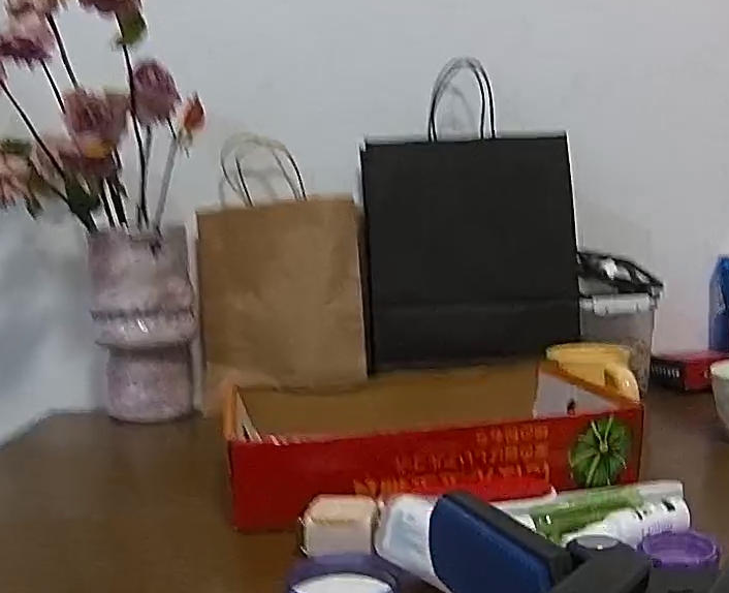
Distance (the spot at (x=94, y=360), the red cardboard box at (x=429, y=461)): 0.61 m
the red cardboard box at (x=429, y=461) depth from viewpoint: 0.55 m
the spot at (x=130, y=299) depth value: 0.87 m
